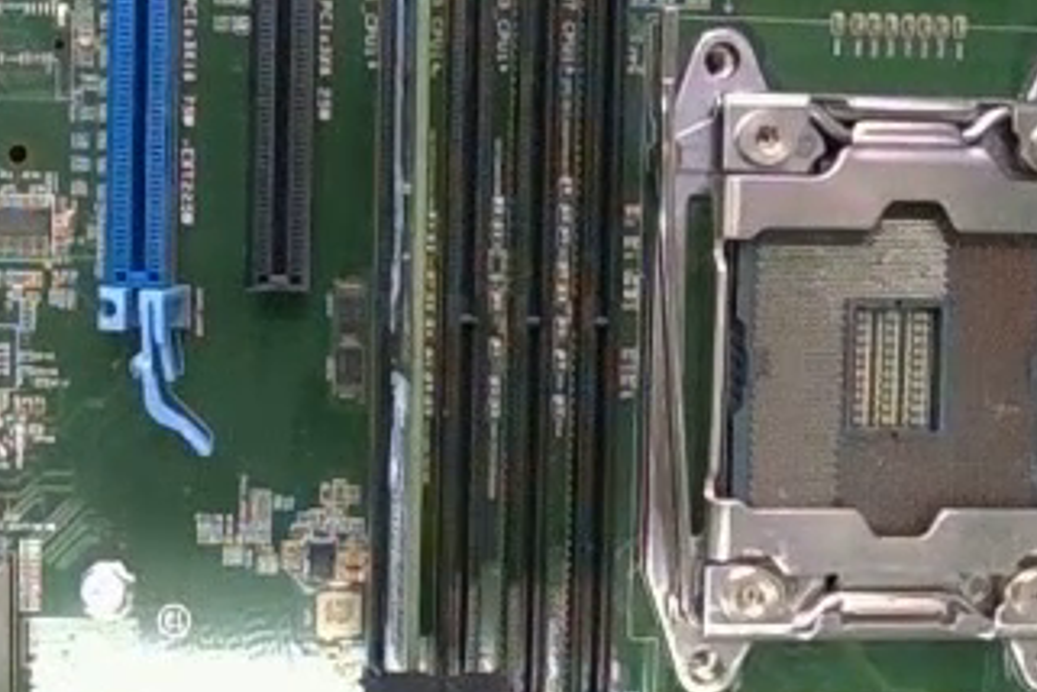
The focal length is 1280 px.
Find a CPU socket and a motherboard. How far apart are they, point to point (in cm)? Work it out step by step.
CPU socket: at (896, 428), depth ≈ 19.7 cm
Motherboard: at (625, 121), depth ≈ 19.5 cm
Difference in the image plane ≈ 6.4 cm
Depth difference = 19.7 − 19.5 = 0.2 cm
Distance = √(difference in the image plane² + depth difference²) = √(6.4² + 0.2²) = 6.4 cm
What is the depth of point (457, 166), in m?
0.193
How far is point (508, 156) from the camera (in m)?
0.194
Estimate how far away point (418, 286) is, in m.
0.190
